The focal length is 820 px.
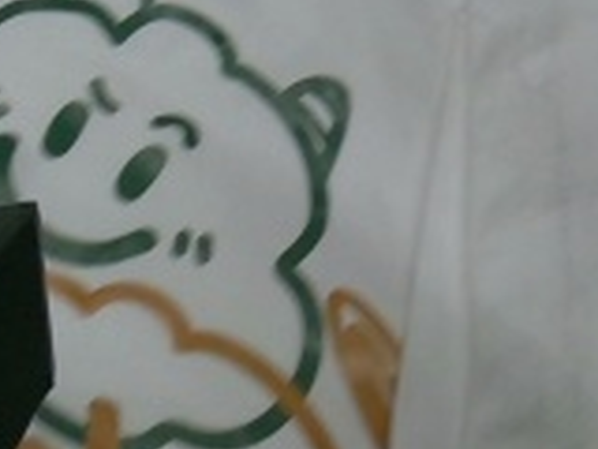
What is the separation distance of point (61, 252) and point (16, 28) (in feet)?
0.188

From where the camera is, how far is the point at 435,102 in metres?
0.174

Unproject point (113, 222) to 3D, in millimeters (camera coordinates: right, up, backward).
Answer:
(-37, 1, -166)

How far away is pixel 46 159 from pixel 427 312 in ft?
0.279

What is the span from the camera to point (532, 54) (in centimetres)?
17.8

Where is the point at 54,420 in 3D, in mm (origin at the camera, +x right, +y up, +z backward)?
(-45, -36, -151)

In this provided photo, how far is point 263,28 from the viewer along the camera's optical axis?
7.19 inches

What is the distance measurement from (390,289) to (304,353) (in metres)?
0.021

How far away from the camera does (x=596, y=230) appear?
0.530 ft

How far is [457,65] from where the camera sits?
177mm

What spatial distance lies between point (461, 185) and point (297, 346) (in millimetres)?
47

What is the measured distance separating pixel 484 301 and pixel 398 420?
0.028 metres

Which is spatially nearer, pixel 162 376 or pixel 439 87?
pixel 162 376

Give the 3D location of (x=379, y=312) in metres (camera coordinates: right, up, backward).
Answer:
(0.015, -0.017, -0.157)

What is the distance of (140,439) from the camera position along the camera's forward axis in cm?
14.9

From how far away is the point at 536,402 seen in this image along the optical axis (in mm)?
149

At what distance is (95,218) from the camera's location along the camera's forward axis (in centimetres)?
16.6

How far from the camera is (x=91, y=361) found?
0.155 metres

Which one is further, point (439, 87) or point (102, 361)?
point (439, 87)

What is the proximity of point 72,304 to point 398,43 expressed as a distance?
0.089 m
